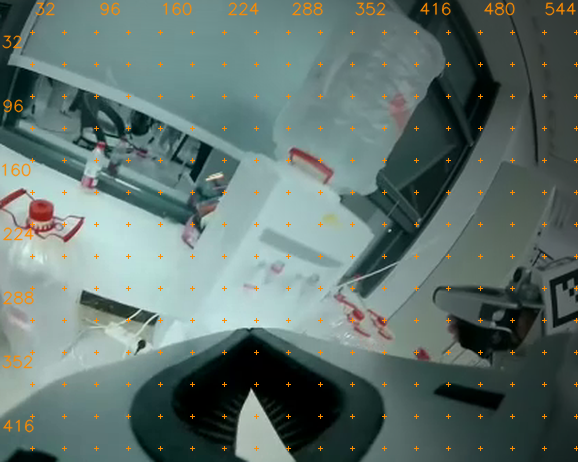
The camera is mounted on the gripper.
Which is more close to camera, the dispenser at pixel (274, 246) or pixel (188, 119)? the dispenser at pixel (274, 246)
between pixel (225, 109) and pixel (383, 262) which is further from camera pixel (383, 262)
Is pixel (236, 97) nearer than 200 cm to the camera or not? yes
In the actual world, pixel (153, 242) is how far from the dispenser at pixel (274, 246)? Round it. 53 cm
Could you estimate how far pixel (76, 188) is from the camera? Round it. 56 cm
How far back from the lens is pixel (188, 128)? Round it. 75 cm
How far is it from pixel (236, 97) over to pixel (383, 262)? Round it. 151 cm
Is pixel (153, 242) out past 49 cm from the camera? yes
